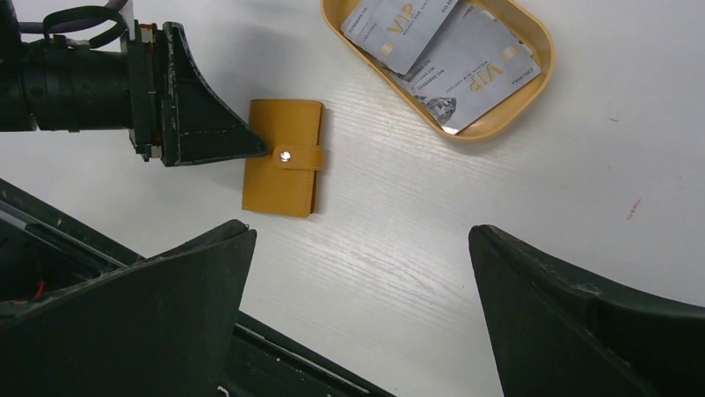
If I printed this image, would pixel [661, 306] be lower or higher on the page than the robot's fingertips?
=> lower
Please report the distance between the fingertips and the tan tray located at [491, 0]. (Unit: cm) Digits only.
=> 23
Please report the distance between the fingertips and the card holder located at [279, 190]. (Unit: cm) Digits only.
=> 20
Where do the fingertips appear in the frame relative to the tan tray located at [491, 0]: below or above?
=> below
